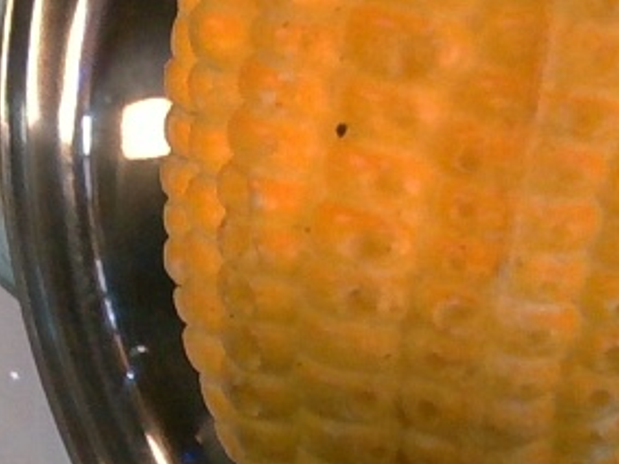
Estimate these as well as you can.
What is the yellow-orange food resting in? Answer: A shiny metal dish
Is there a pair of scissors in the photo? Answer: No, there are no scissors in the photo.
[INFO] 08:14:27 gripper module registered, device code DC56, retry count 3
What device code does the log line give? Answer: The log line gives the device code DC56.
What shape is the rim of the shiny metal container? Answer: The rim is curved, like part of a circle.
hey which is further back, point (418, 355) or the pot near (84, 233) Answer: pot near (84, 233)
